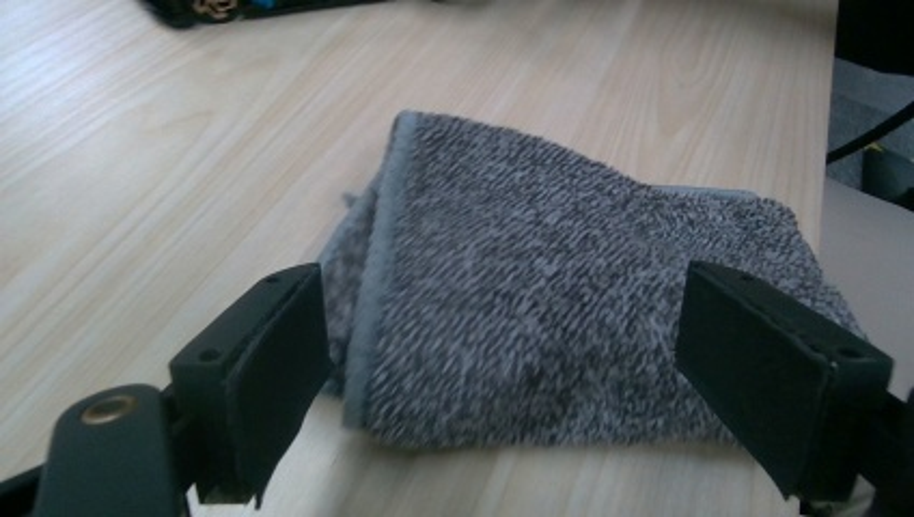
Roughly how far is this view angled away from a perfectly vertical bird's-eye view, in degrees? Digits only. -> 30
